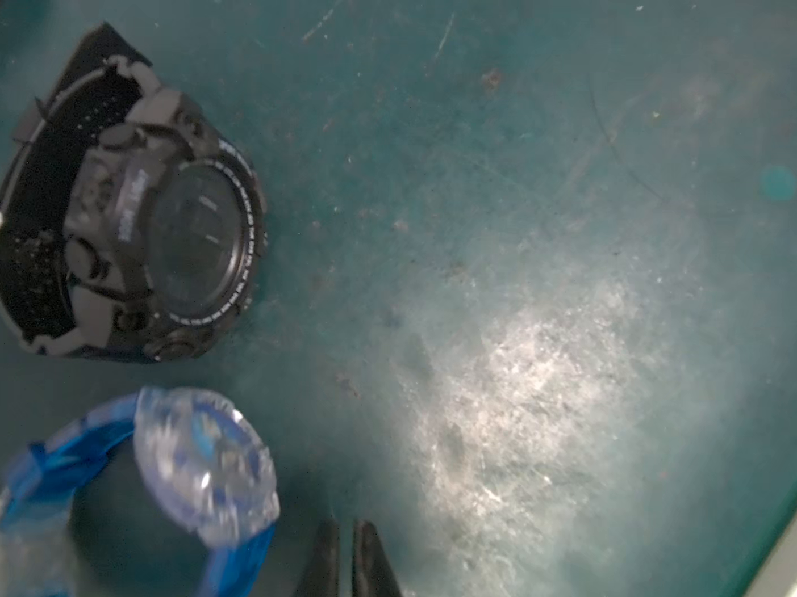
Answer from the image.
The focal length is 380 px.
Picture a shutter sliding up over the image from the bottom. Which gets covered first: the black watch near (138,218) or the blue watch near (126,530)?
the blue watch
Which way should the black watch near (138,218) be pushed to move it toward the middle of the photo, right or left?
right
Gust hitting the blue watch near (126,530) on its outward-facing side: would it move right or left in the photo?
right
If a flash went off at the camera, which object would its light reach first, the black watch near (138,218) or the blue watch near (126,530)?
the black watch
